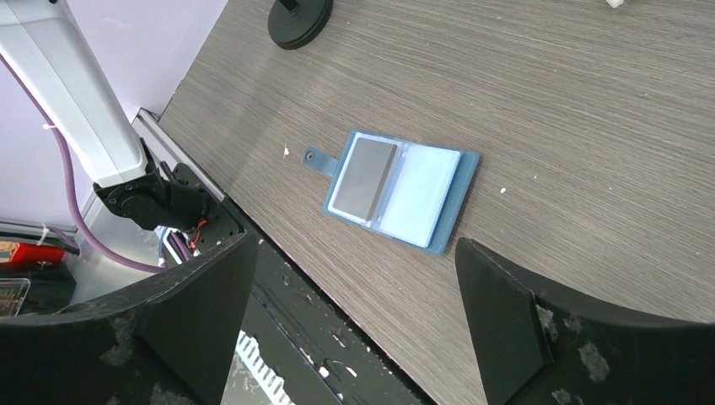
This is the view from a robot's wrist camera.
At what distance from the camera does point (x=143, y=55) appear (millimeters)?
It's 649 millimeters away.
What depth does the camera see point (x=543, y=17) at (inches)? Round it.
The depth is 14 inches.
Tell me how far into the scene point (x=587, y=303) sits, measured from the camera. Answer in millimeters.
Close to 80 millimeters.
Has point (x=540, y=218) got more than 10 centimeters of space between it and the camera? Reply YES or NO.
YES
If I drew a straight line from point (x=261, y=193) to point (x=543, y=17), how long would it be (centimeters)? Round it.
38 centimeters
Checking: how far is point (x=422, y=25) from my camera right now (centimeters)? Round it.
Estimated at 42 centimeters.
